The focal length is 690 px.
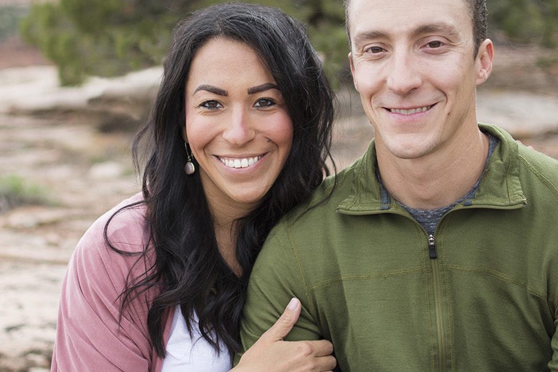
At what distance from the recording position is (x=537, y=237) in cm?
175

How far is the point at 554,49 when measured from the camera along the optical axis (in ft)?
32.3

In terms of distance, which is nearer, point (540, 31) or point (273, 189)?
point (273, 189)

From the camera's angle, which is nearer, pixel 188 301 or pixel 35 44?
pixel 188 301

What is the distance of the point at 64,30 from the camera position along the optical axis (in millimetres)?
9387

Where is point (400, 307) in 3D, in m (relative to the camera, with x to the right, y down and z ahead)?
(0.32, 0.32, 1.86)

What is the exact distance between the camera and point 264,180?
6.87 ft

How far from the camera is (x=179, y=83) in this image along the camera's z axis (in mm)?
2093

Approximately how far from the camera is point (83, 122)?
34.6 feet

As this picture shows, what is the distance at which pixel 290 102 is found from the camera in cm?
210

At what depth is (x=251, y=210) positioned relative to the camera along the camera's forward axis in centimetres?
224

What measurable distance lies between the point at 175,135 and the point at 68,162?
21.8 feet

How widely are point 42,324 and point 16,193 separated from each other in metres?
2.89

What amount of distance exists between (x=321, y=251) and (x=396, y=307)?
25 centimetres

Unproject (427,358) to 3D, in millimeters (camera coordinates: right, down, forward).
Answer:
(384, 449, 1843)

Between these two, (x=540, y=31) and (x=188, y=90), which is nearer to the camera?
(x=188, y=90)

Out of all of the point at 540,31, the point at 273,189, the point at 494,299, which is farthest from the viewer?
the point at 540,31

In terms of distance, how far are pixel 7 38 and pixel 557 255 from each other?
2650cm

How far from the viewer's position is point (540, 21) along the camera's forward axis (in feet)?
30.6

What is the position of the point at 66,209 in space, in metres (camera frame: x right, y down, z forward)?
(-1.96, 0.22, 6.20)

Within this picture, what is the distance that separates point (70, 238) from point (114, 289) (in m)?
3.60

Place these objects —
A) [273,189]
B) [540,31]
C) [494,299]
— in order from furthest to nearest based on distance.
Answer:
[540,31] > [273,189] > [494,299]

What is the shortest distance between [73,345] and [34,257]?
3168 mm
